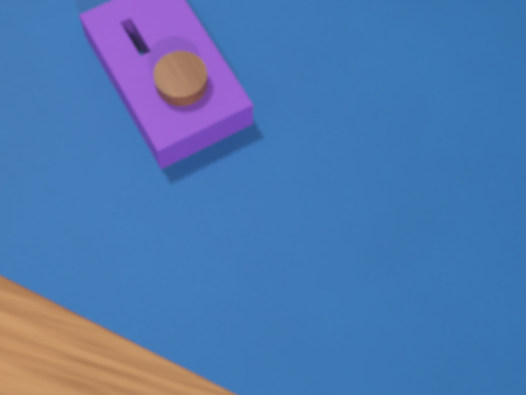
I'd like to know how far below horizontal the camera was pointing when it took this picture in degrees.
67°

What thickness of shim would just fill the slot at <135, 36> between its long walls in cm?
0.6 centimeters

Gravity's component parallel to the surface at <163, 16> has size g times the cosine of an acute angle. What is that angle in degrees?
90°

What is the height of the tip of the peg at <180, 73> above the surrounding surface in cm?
0.9 centimeters

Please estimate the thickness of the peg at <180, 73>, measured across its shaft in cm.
2.5 centimeters

